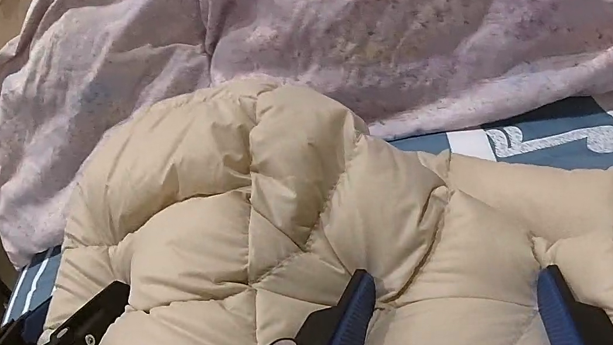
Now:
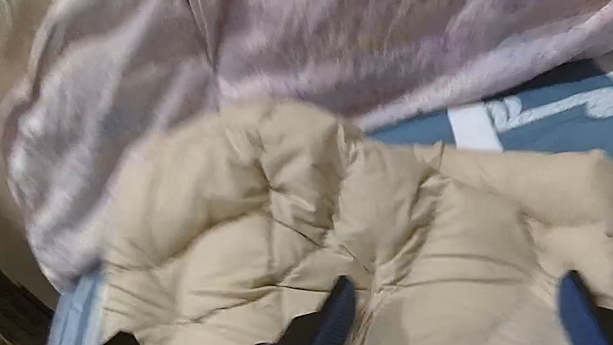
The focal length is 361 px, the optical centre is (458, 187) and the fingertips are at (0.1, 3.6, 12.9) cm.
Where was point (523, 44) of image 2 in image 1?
[531, 74]
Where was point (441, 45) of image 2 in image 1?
[449, 66]
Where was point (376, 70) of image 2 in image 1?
[380, 82]
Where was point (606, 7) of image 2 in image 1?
out of view
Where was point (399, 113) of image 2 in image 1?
[396, 130]
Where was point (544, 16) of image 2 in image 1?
[554, 49]
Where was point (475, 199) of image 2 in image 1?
[483, 212]
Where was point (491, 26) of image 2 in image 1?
[502, 52]
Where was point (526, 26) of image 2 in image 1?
[535, 56]
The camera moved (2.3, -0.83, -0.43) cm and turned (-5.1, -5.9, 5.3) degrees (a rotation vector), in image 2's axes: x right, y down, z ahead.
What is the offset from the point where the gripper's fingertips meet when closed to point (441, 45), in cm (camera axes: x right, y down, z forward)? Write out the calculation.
In image 1: (449, 66)
Lens distortion: small
Without the rotation = (449, 66) rotated by (5.1, 5.9, -5.3) degrees = (473, 29)
Disparity in x = 473 − 441 = 32 px
Pixels from centre = 473 − 458 = 15 px
Depth = (focal length × move right − pixels from centre × move ahead) ÷ disparity = (361 × 2.3 − 15 × (-0.43)) ÷ 32 = (830.3 − (-6.45)) ÷ 32 = 836.75 ÷ 32 = 26.1 cm
Right of the camera ≈ -1.3 cm
Down from the camera ≈ -10.8 cm
From the fingertips = (right, down, depth) − fingertips = (-1.3, -10.8, 26.1) − (0.1, 3.6, 12.9) = (-1.4, -14.4, 13.2) cm
Between the fingers? no
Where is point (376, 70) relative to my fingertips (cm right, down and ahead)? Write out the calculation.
In image 1: (380, 82)
Lens distortion: small
Without the rotation = (380, 82) rotated by (5.1, 5.9, -5.3) degrees = (406, 55)
Disparity in x = 406 − 376 = 30 px
Pixels from centre = 406 − 458 = -52 px
Depth = (focal length × move right − pixels from centre × move ahead) ÷ disparity = (361 × 2.3 − (-52) × (-0.43)) ÷ 30 = (830.3 − 22.36) ÷ 30 = 807.94 ÷ 30 = 26.9 cm
Right of the camera ≈ -6.5 cm
Down from the camera ≈ -9.2 cm
From the fingertips = (right, down, depth) − fingertips = (-6.5, -9.2, 26.9) − (0.1, 3.6, 12.9) = (-6.6, -12.8, 14.0) cm
Between the fingers? no
